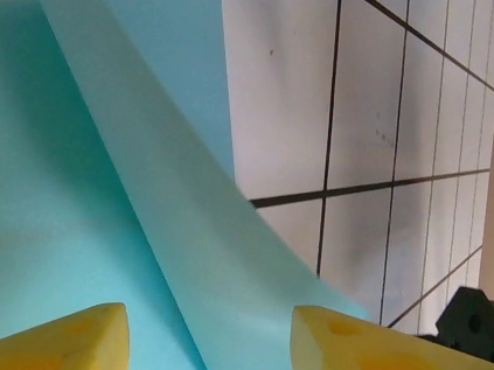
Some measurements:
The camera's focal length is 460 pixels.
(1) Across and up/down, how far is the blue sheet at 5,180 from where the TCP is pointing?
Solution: 4.3 cm to the left, then 2.5 cm up
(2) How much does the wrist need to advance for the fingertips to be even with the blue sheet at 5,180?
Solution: about 1.7 cm
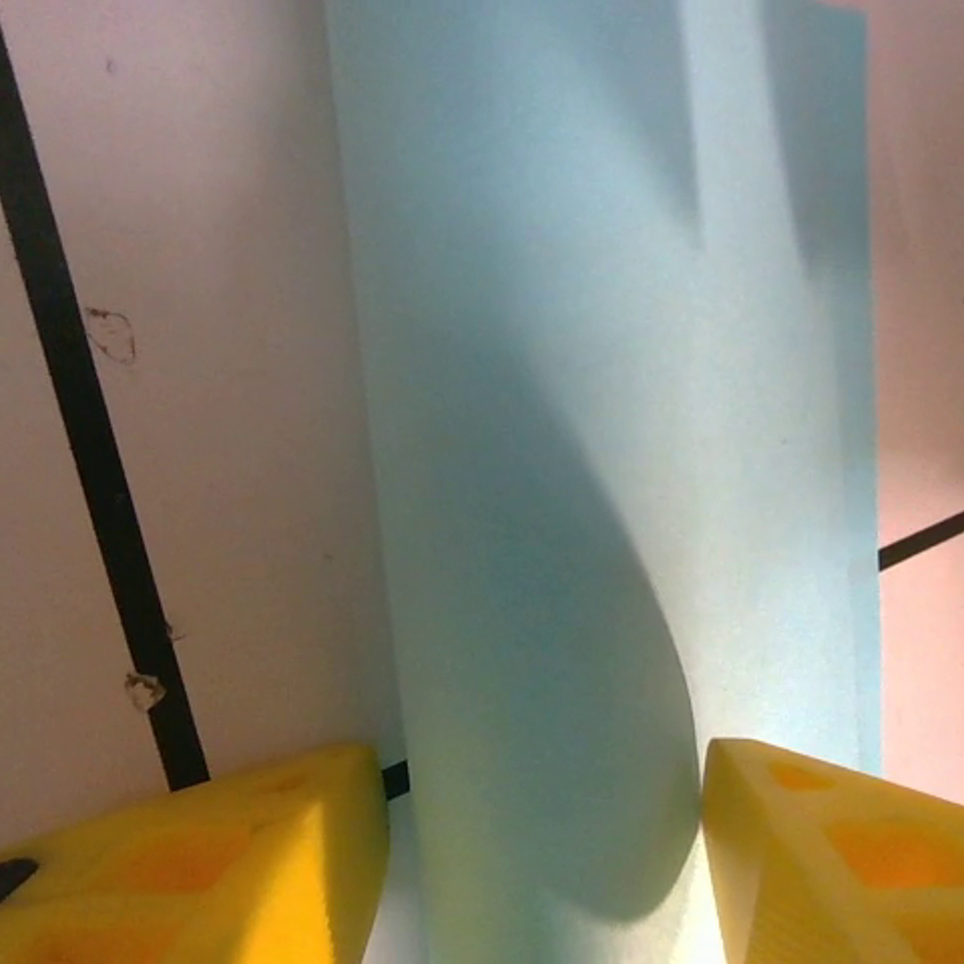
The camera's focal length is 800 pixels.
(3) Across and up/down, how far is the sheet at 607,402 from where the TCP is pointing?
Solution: 0.9 cm to the right, then 3.7 cm up
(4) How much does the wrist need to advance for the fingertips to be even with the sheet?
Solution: about 2.7 cm
